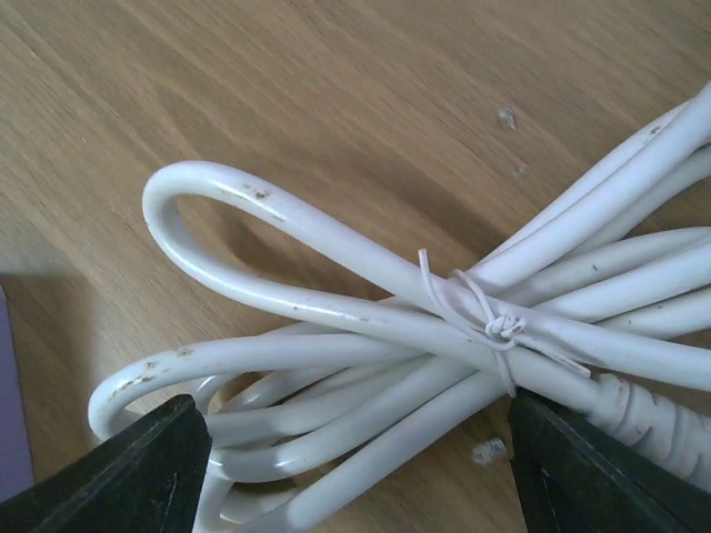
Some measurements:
The distance between the camera and the spot at x=168, y=270 comes out to 122 millimetres.
The range from the camera to the spot at x=470, y=355 is 84 millimetres.
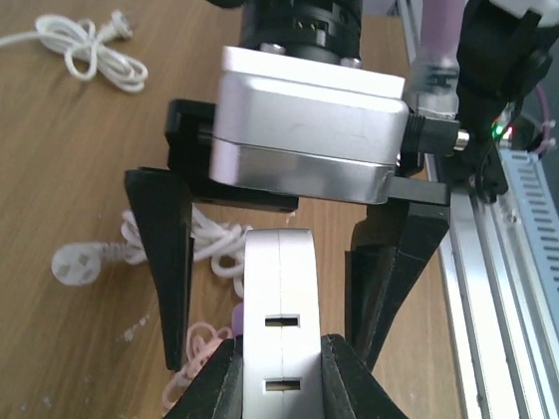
The distance between the camera and the spot at x=136, y=82 comes out to 463 millimetres.
The range from the camera to the spot at x=367, y=371 is 71 millimetres.
